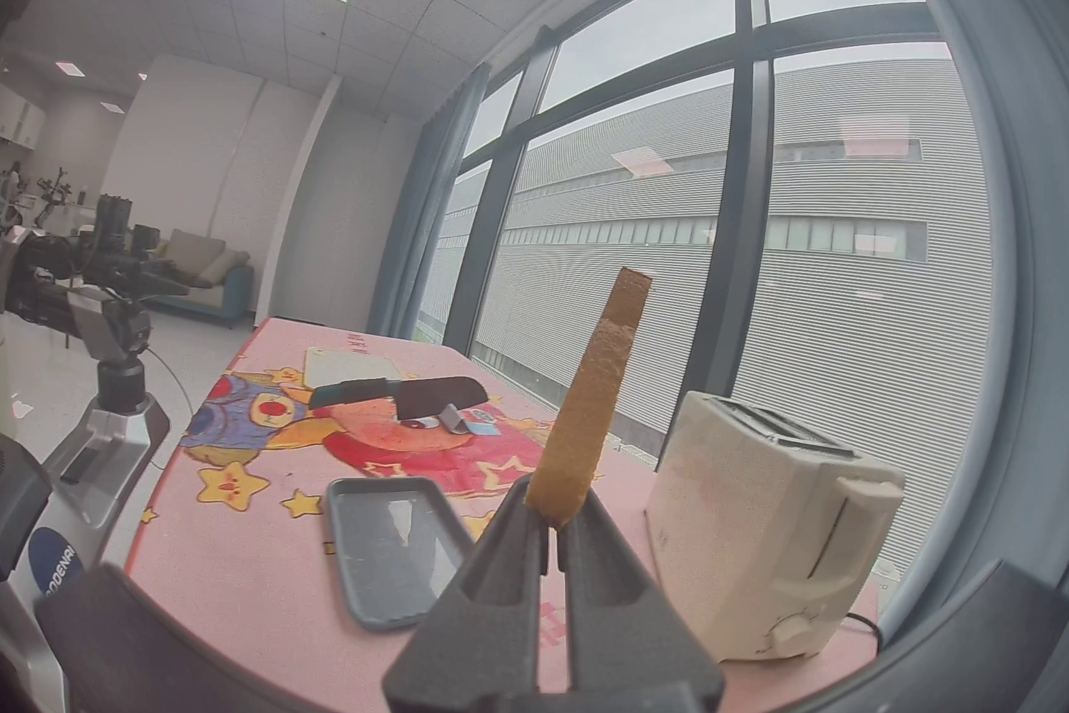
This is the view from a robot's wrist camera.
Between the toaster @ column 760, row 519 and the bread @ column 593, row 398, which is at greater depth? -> The toaster
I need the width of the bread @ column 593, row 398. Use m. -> Roughly 0.012 m
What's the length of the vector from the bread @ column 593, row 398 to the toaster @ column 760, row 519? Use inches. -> Roughly 6.5 in
